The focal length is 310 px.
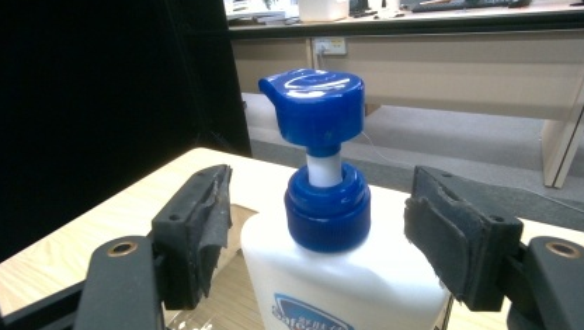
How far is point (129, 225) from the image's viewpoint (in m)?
0.50

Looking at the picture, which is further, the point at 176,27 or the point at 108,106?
the point at 176,27

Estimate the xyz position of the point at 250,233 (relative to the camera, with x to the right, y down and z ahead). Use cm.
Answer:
(-2.1, 3.5, 15.3)

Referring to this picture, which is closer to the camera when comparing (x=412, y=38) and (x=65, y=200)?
(x=65, y=200)

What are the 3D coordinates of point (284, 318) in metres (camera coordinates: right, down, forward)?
(-0.004, 0.077, 0.153)

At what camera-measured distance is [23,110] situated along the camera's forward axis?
991 millimetres

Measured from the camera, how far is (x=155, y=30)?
135.1 centimetres

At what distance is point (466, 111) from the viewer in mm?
1361

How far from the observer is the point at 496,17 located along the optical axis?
78.7cm

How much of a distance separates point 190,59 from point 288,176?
1143 millimetres

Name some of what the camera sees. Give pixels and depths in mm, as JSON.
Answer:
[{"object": "blue collar", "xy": [327, 207], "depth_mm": 118}]

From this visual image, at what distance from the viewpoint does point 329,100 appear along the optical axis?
79 millimetres

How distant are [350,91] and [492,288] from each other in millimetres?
61

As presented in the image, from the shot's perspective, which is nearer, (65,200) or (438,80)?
(65,200)

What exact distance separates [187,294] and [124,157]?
57.08 inches

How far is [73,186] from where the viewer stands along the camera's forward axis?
1.17m

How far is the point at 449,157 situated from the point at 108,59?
5.542 feet

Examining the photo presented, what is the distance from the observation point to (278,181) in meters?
0.56
